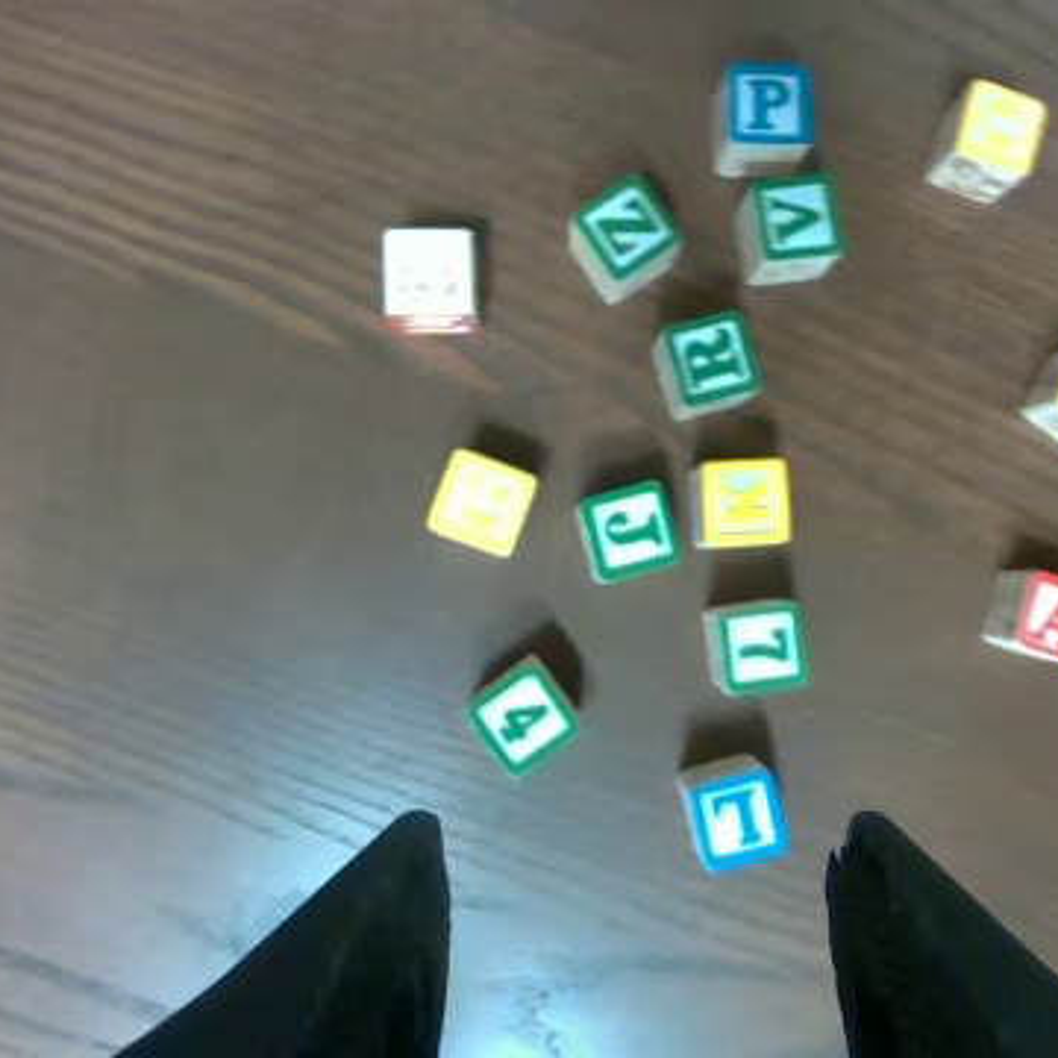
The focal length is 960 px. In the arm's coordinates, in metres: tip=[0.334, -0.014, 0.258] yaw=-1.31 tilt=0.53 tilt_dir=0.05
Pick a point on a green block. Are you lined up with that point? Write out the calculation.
Green block: pixel (524, 718)
Where the gripper would land: (545, 670)
Gap right in the image ≈ -0.007 m
Gap up in the image ≈ -0.017 m
Image right, in the arm's axes = (cos(yaw), sin(yaw)) = (cos(-1.31), sin(-1.31)) = (0.258, -0.966)
Image up, in the arm's axes = (-sin(yaw), cos(yaw)) = (0.966, 0.258)
Move = gap right × image right + gap up × image up = -0.007 × (0.258, -0.966) + (-0.017) × (0.966, 0.258) = (-0.018, 0.002) m
Target = tip + move = (0.334, -0.014) + (-0.018, 0.002) = (0.316, -0.012) m
Distance to move = √((-0.018)² + 0.002²) = 0.018 m
Lined up (within 0.02 m)? 0.018 < 0.02, so yes
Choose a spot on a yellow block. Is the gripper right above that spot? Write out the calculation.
Yellow block: pixel (486, 495)
Where the gripper would land: (545, 670)
Gap right in the image ≈ -0.021 m
Gap up in the image ≈ 0.060 m
Image right, in the arm's axes = (cos(yaw), sin(yaw)) = (cos(-1.31), sin(-1.31)) = (0.258, -0.966)
Image up, in the arm's axes = (-sin(yaw), cos(yaw)) = (0.966, 0.258)
Move = gap right × image right + gap up × image up = -0.021 × (0.258, -0.966) + 0.060 × (0.966, 0.258) = (0.053, 0.036) m
Target = tip + move = (0.334, -0.014) + (0.053, 0.036) = (0.387, 0.022) m
Distance to move = √(0.053² + 0.036²) = 0.064 m
Lined up (within 0.02 m)? 0.064 ≥ 0.02, so no
